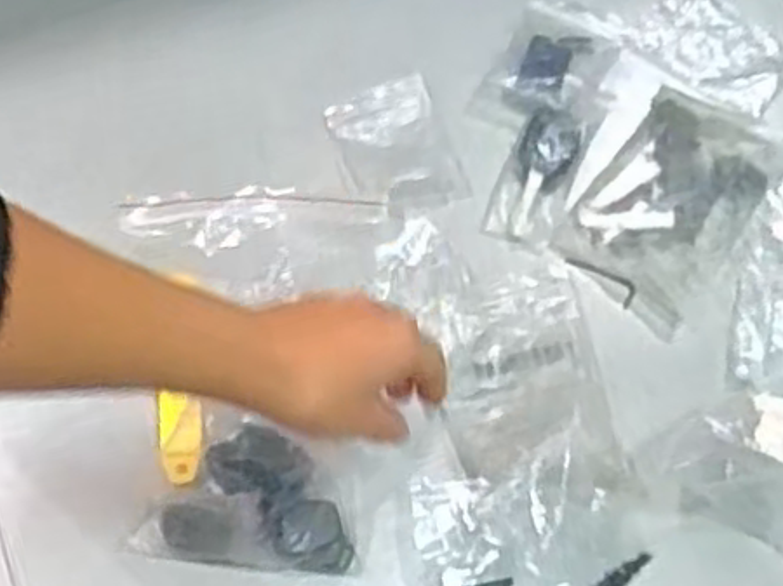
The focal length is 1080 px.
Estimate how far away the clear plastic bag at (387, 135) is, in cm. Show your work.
Edges: (368, 89), (421, 212)
True span: about 8.7 cm
Span in the image = sqrt((421 - 368)^2 + (212 - 89)^2) = 134 px
Depth = focal length * true span / span in the image = 1080 * 8.7 / 134 = 70.1 cm
